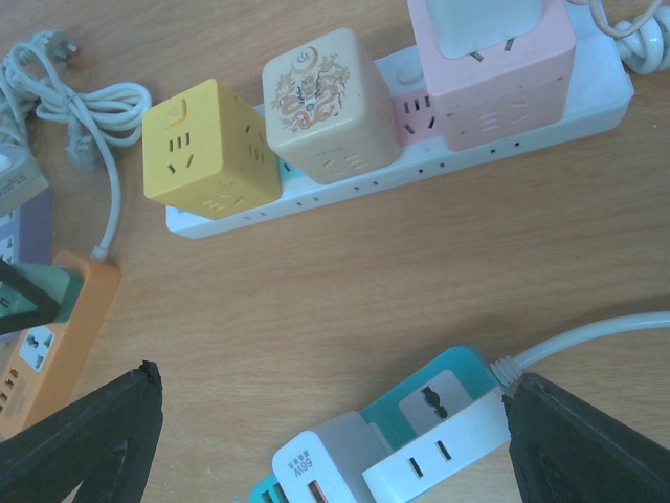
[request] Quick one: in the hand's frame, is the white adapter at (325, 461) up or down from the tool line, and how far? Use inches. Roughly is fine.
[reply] down: 3 inches
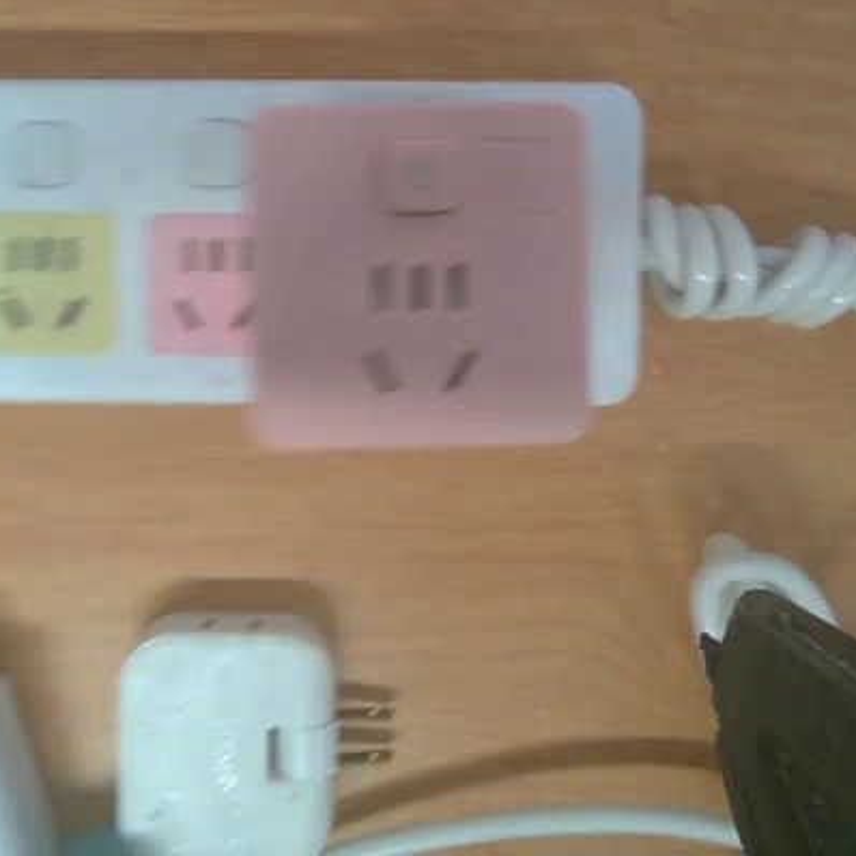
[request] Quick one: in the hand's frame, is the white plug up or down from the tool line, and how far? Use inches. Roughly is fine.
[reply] down: 5 inches
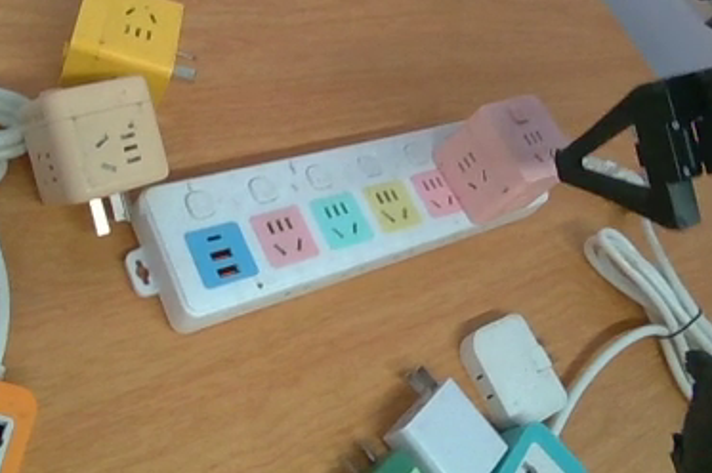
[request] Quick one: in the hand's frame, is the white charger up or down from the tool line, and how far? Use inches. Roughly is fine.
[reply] down: 10 inches
